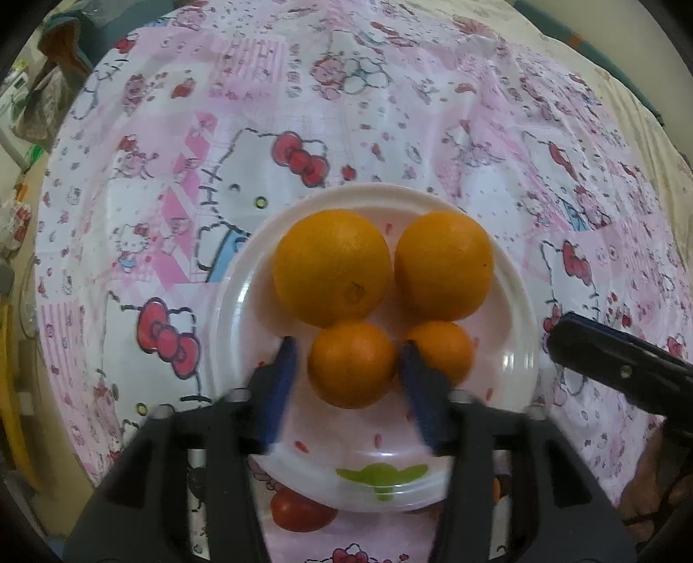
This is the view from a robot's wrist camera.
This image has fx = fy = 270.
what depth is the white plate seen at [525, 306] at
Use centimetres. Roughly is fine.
15cm

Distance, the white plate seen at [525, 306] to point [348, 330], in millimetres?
128mm

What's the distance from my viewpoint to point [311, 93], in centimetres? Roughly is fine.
22cm

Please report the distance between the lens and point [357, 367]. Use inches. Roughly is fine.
4in

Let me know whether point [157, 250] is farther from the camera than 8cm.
yes

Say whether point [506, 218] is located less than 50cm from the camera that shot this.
yes

